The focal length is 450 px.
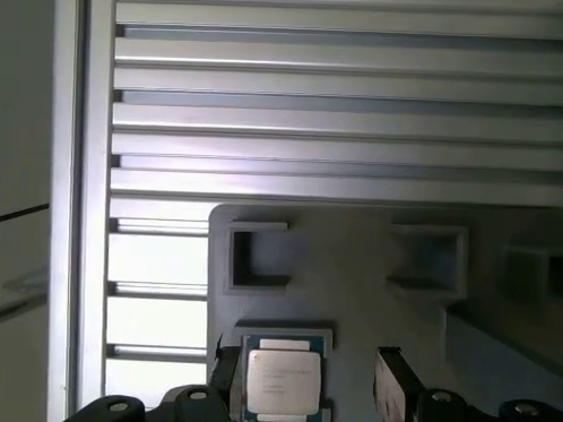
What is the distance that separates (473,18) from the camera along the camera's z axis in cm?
27.4

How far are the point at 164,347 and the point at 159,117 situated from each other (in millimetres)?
143

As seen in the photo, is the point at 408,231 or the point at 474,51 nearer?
the point at 408,231

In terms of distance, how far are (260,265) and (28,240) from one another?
1.056 metres

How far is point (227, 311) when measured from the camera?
26.7 centimetres

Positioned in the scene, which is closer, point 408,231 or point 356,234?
point 408,231

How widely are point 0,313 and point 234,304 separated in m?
0.428

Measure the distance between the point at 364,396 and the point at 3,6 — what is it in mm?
1290

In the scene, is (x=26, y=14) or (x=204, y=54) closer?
(x=204, y=54)

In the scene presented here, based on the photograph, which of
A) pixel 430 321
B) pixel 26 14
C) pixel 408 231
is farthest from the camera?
pixel 26 14

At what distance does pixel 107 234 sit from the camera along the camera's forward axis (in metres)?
0.276

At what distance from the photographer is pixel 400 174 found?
275 millimetres

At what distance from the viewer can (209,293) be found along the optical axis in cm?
26.9

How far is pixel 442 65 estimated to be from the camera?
0.275 meters

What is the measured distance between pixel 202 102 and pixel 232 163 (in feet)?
0.137

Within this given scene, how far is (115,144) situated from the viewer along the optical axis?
0.275m

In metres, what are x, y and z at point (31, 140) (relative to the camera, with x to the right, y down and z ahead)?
(-0.629, -0.176, 1.109)

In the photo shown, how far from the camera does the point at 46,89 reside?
1108 mm

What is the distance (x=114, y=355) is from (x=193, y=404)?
0.195 meters

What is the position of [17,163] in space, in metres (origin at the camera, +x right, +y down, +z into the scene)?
(-0.665, -0.119, 1.110)

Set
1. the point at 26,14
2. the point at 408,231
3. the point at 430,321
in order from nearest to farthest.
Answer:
the point at 408,231
the point at 430,321
the point at 26,14

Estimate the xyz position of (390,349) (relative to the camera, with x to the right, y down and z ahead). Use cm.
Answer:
(3.8, 4.8, 15.3)

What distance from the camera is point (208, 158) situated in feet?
0.903
